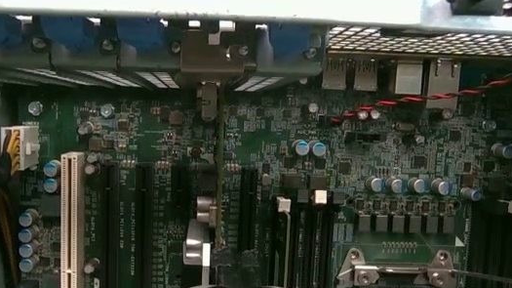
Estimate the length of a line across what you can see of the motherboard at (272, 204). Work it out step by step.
Real span ≈ 27.8 cm
Edges: (20, 204), (479, 204)
Span in the image = 479 - 20 = 459 px
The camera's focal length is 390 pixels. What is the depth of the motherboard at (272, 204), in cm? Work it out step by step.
Depth = focal length * real span / span in the image = 390 * 27.8 / 459 = 23.6 cm
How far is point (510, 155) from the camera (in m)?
0.23
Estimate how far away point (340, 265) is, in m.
0.23
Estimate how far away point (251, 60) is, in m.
0.12
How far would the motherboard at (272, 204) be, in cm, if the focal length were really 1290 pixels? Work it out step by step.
Depth = focal length * real span / span in the image = 1290 * 27.8 / 459 = 78.1 cm
